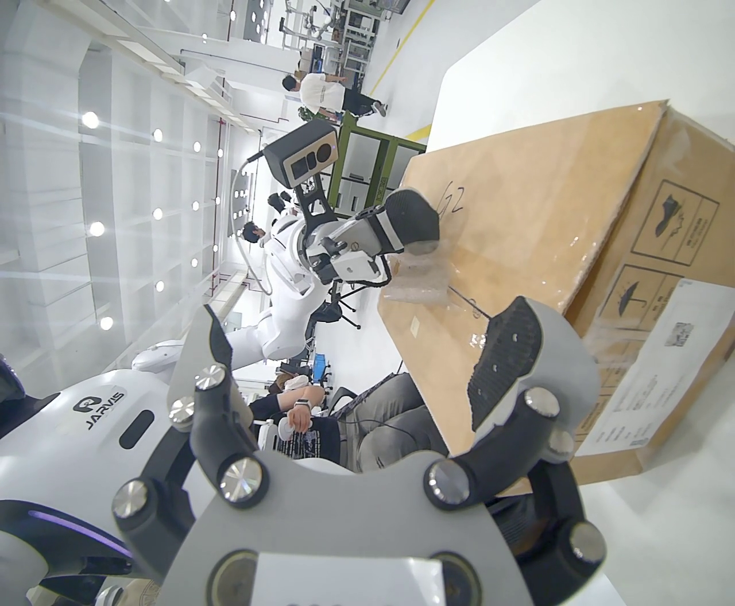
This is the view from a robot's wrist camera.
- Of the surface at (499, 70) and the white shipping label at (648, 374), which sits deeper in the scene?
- The surface at (499, 70) is more distant.
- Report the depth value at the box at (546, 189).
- Close to 14.6 cm.
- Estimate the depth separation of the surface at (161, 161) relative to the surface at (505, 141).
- I'd say 460.0 cm.
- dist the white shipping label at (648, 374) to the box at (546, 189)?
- Close to 13.1 cm.
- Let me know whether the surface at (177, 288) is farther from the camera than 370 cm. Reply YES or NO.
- YES
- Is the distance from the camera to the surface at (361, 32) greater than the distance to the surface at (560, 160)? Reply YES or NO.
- YES
